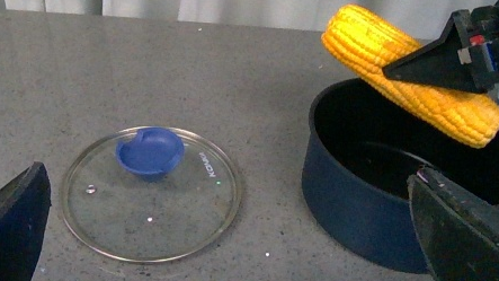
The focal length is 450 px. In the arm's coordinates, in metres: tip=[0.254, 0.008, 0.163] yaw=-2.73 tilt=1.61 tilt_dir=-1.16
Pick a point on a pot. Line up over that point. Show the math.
Pot: pixel (365, 194)
Going straight down, the gripper lands: below the picture
Error right in the picture ≈ 0.130 m
Error up in the picture ≈ 0.173 m
Picture right, in the arm's axes = (cos(yaw), sin(yaw)) = (cos(-2.73), sin(-2.73)) = (-0.916, -0.400)
Picture up, in the arm's axes = (-sin(yaw), cos(yaw)) = (0.400, -0.916)
Move = error right × picture right + error up × picture up = 0.130 × (-0.916, -0.400) + 0.173 × (0.400, -0.916) = (-0.050, -0.210) m
Target = tip + move = (0.254, 0.008) + (-0.050, -0.210) = (0.204, -0.202) m
Distance to move = √((-0.050)² + (-0.210)²) = 0.216 m
Lined up before moving (within 0.02 m)? 0.216 ≥ 0.02, so no
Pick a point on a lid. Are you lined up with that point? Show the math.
Lid: pixel (151, 194)
Going straight down, the gripper lands: below the picture
Error right in the picture ≈ -0.031 m
Error up in the picture ≈ 0.247 m
Picture right, in the arm's axes = (cos(yaw), sin(yaw)) = (cos(-2.73), sin(-2.73)) = (-0.916, -0.400)
Picture up, in the arm's axes = (-sin(yaw), cos(yaw)) = (0.400, -0.916)
Move = error right × picture right + error up × picture up = -0.031 × (-0.916, -0.400) + 0.247 × (0.400, -0.916) = (0.127, -0.214) m
Target = tip + move = (0.254, 0.008) + (0.127, -0.214) = (0.381, -0.206) m
Distance to move = √(0.127² + (-0.214)²) = 0.249 m
Lined up (within 0.02 m)? 0.249 ≥ 0.02, so no
